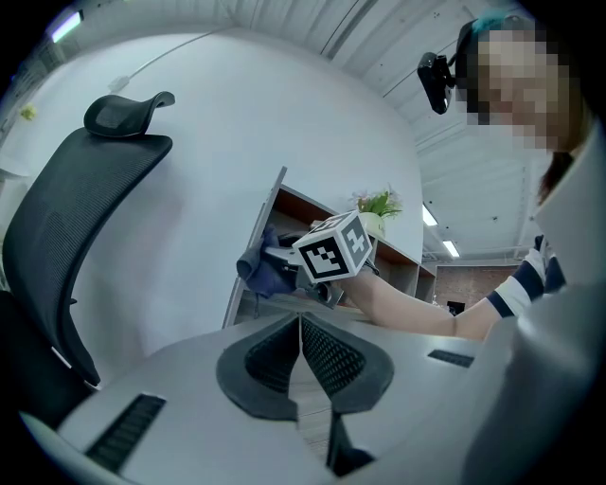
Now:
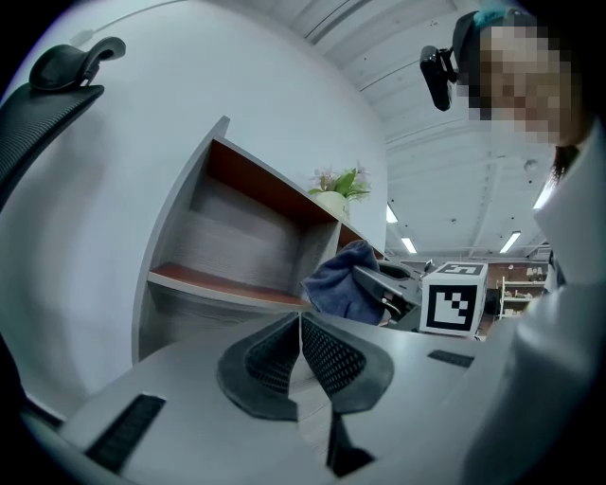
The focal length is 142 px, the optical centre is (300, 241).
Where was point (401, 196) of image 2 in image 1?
[438, 197]
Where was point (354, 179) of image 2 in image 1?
[387, 200]
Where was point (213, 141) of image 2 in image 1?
[280, 190]
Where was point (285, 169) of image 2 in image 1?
[327, 194]
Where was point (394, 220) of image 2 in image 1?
[433, 222]
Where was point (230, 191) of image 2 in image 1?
[287, 219]
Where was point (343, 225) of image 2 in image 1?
[379, 242]
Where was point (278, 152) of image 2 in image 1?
[320, 181]
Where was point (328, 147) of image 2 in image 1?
[361, 166]
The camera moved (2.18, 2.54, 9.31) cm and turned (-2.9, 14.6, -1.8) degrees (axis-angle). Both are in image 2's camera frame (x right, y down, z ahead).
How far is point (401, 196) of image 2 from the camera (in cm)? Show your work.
Same point in image 1: (438, 197)
Lens distortion: too large to triangulate
Estimated depth ≈ 226.4 cm
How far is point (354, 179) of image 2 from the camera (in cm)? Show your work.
Same point in image 1: (387, 200)
Lens distortion: too large to triangulate
Estimated depth ≈ 36.0 cm
